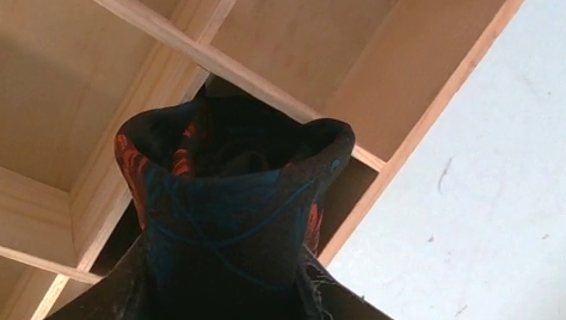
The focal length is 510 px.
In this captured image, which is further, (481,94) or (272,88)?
(481,94)

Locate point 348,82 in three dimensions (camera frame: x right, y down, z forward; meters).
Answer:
(0.026, -0.031, 0.215)

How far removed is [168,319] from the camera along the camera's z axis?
0.108 metres

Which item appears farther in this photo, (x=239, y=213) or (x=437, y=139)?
(x=437, y=139)

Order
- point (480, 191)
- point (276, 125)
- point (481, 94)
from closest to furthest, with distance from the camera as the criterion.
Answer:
1. point (276, 125)
2. point (481, 94)
3. point (480, 191)

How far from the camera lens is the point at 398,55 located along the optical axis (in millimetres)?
199

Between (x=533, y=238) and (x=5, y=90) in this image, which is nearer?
(x=5, y=90)

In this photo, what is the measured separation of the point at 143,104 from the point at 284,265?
84mm

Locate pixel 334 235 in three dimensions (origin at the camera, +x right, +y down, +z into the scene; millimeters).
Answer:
(18, 27, 184)

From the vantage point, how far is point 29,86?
170 millimetres

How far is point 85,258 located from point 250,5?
107mm

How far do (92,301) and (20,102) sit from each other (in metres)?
0.108

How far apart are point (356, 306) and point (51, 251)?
101 millimetres

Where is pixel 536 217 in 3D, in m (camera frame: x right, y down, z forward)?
(0.147, 0.034, 0.312)

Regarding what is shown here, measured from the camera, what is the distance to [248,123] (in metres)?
0.133

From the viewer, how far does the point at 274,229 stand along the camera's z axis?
101 mm

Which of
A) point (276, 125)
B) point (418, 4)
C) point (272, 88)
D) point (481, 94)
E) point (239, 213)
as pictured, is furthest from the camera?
point (481, 94)

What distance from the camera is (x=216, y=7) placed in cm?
14.7

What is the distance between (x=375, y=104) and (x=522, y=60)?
102 mm

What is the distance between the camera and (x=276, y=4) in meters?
0.194

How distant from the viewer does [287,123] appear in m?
0.132

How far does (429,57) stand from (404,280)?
0.148 metres

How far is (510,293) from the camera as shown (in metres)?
0.335
